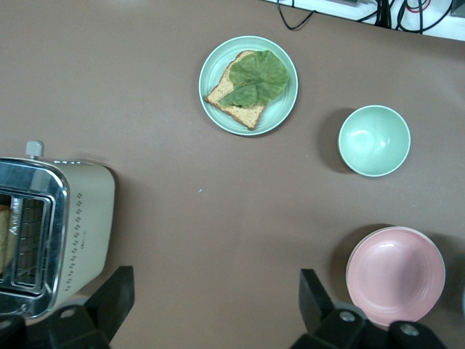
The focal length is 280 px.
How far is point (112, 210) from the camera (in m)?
0.602
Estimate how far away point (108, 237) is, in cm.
58.3
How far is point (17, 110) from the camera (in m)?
0.602
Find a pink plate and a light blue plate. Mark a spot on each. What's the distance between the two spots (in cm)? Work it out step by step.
Pink plate: pixel (396, 270), depth ≈ 56.9 cm
Light blue plate: pixel (223, 54), depth ≈ 57.4 cm
Offset in the image plane ≈ 56.4 cm
Depth offset = 57.4 - 56.9 = 0.5 cm
Total distance = sqrt(offset in the image plane^2 + depth offset^2) = sqrt(56.4^2 + 0.5^2) = 56.4 cm
